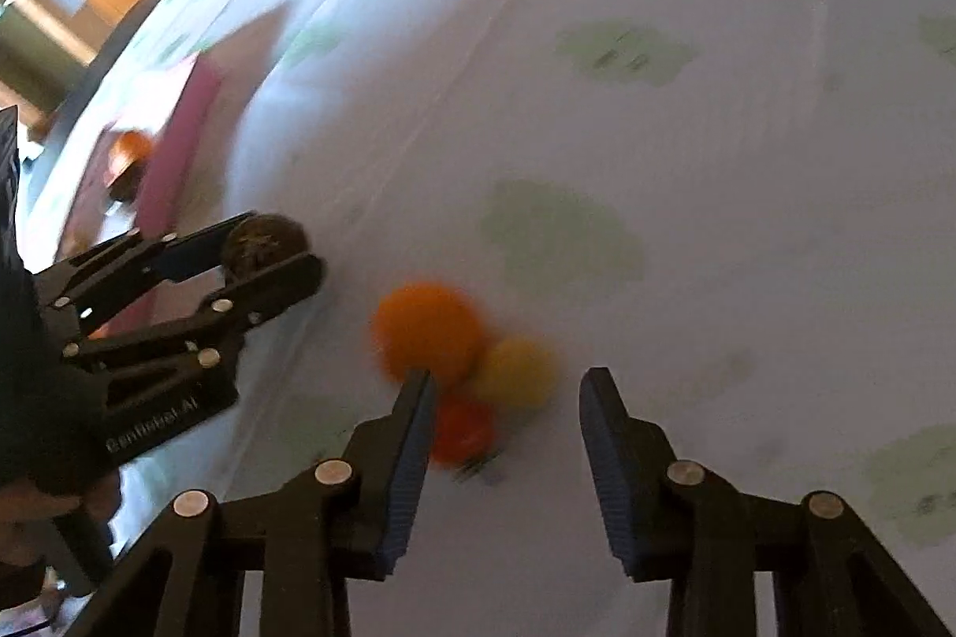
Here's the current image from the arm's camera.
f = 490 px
Operator: I'd like to know the width of the yellow fruit at pixel <515, 371>. I need it in mm.
Robot: 26 mm.
Operator: What is the depth value of the orange fruit at pixel <423, 325>? I need it in mm.
Robot: 152 mm.
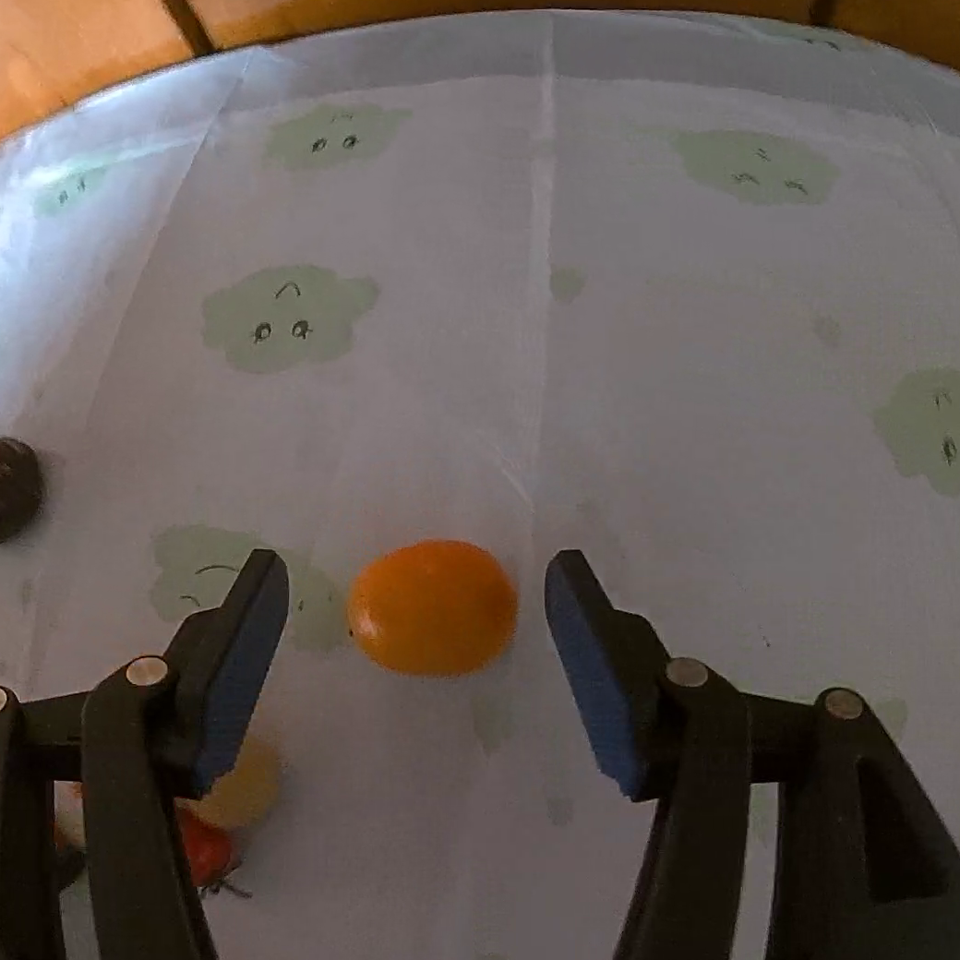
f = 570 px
Operator: I'd like to know the width of the orange fruit at pixel <435, 608>. I need it in mm.
Robot: 40 mm.
Operator: What is the depth value of the orange fruit at pixel <435, 608>? I need it in mm.
Robot: 119 mm.
